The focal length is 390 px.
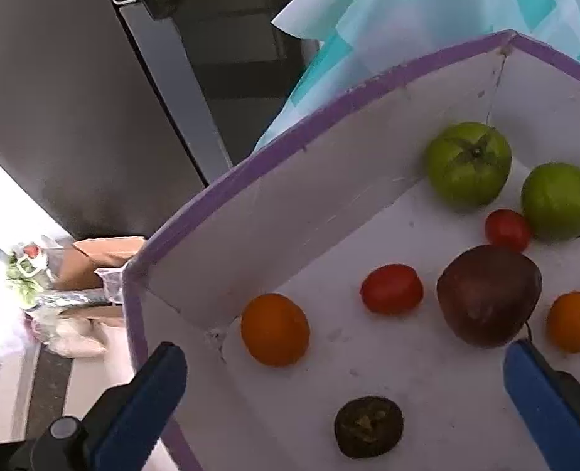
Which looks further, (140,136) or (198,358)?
(140,136)

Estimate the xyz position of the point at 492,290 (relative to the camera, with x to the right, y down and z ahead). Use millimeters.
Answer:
(109, 30, 188)

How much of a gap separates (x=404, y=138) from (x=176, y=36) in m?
0.33

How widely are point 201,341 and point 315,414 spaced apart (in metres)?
0.09

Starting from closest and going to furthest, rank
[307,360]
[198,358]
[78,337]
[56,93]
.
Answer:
[198,358] < [307,360] < [56,93] < [78,337]

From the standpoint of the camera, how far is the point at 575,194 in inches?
8.39

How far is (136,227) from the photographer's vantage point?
882mm

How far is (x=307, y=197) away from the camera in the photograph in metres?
0.23

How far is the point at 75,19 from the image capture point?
0.38 m

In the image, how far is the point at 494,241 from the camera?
243mm

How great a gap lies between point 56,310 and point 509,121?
3.713ft

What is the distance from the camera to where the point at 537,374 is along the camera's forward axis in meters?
0.08

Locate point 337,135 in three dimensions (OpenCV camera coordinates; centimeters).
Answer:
(2.6, -5.6, 21.2)

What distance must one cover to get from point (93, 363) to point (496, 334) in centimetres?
113.8

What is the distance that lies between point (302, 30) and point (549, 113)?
0.20 m

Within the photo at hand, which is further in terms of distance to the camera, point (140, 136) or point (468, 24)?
point (140, 136)

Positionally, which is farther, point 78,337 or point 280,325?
point 78,337

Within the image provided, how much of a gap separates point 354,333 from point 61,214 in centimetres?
90.2

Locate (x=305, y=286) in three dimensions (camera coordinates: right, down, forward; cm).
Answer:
(1.0, 3.6, 27.1)

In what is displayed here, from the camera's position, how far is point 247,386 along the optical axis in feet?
0.80

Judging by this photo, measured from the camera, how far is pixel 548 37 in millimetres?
268

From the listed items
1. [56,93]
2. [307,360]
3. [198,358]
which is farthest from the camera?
[56,93]

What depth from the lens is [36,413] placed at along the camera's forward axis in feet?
3.21
